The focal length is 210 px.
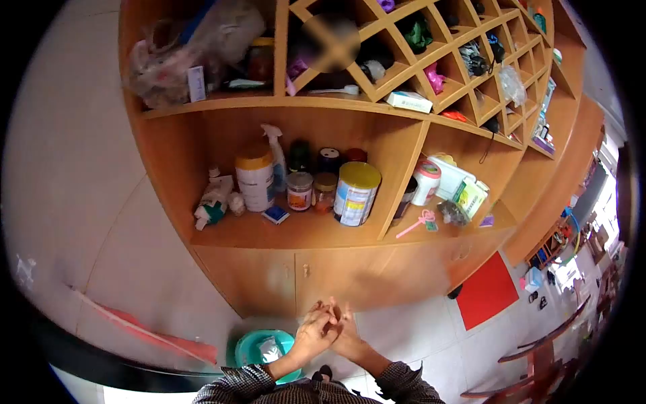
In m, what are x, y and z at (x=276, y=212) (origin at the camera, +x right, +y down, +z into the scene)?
(-0.141, 0.064, 0.731)

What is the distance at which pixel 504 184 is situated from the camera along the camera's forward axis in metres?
0.590

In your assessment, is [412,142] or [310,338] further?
[412,142]

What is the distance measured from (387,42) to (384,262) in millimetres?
739

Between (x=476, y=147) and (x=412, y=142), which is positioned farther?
(x=476, y=147)

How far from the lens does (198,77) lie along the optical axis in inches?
11.70

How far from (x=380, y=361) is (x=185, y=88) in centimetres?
67.5

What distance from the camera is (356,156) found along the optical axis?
0.758 metres

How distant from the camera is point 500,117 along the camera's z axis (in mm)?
380

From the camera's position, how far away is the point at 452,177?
2.557 feet

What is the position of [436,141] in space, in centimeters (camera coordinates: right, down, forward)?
(53.1, -23.3, 78.3)

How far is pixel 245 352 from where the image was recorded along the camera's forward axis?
0.840 meters

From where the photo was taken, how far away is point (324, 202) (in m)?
0.713

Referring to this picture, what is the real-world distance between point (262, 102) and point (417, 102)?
0.300 metres

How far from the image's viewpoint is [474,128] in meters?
0.403

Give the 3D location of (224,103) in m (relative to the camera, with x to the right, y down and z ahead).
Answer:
(-0.174, -0.172, 0.338)

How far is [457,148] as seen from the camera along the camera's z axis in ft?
2.455

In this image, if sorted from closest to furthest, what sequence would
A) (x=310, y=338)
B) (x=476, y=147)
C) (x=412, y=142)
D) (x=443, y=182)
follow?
1. (x=310, y=338)
2. (x=412, y=142)
3. (x=476, y=147)
4. (x=443, y=182)

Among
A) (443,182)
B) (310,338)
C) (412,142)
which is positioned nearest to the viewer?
(310,338)

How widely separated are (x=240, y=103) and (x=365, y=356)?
1.850 ft

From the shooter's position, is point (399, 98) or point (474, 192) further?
point (474, 192)

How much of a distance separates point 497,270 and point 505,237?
5.598 ft

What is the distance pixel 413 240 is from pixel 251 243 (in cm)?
62.0
